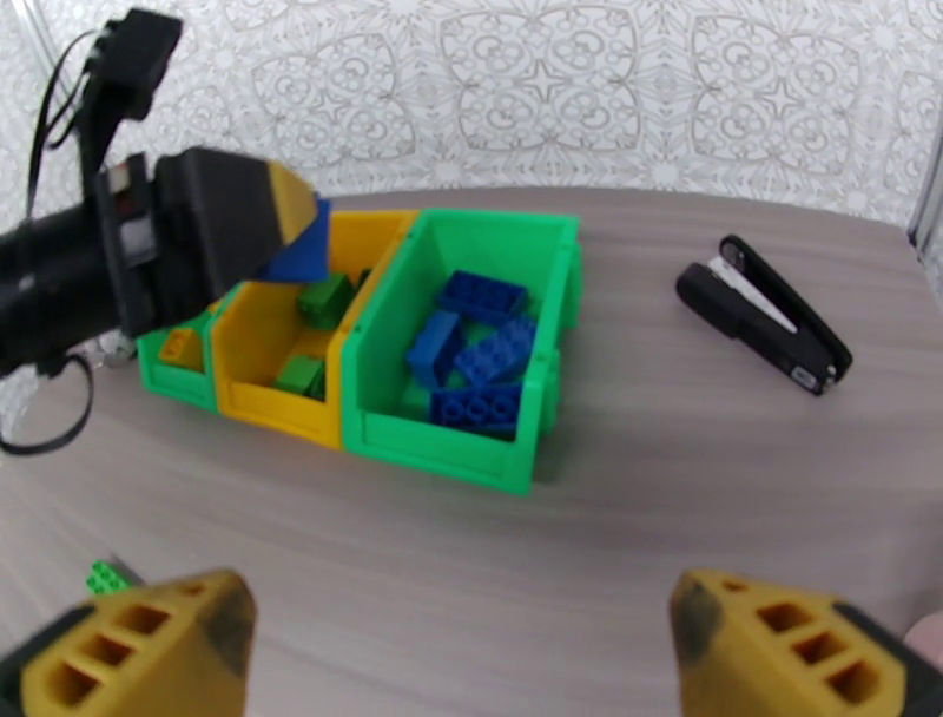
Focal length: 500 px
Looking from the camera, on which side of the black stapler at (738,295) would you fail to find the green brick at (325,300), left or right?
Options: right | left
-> right
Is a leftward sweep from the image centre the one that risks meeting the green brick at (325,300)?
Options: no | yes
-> yes
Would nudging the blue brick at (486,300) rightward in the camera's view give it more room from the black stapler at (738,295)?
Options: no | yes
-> no
